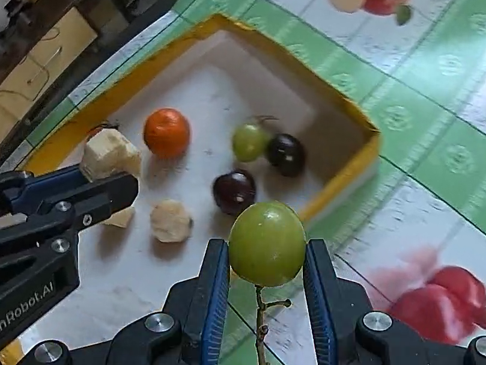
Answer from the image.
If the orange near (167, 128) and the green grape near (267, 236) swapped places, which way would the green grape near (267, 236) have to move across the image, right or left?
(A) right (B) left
(B) left
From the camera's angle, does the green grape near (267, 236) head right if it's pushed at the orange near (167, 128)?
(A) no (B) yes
(A) no
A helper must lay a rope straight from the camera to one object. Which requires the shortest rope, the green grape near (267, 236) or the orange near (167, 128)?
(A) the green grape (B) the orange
(A) the green grape
